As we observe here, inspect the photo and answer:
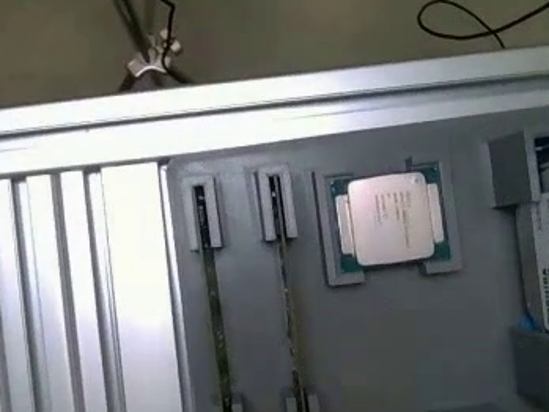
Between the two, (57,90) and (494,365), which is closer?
(494,365)

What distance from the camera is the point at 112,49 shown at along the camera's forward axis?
1.183 meters

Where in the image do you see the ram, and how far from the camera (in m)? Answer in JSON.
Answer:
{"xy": [290, 307], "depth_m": 0.308}

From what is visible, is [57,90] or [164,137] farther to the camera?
[57,90]

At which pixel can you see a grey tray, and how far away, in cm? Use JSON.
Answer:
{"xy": [395, 387], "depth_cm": 31.1}

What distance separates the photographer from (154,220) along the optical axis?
1.038 ft

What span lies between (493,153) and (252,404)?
171 mm

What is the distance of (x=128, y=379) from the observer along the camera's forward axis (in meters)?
0.308

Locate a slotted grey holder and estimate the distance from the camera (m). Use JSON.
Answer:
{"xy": [395, 354], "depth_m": 0.313}

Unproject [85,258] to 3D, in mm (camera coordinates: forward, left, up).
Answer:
(312, 98, -27)

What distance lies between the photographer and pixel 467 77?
0.335m

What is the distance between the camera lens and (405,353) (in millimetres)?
313

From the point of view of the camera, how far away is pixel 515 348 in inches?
12.39

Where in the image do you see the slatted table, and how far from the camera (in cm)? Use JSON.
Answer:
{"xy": [32, 291], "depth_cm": 31.0}

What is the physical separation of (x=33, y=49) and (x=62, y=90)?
0.322ft

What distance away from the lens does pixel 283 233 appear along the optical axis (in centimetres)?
28.8

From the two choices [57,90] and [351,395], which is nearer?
[351,395]

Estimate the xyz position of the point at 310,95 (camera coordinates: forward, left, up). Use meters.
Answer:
(0.328, -0.017, 0.056)

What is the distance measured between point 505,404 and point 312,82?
188 millimetres

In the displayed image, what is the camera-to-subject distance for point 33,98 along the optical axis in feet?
3.801

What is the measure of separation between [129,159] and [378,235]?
130mm
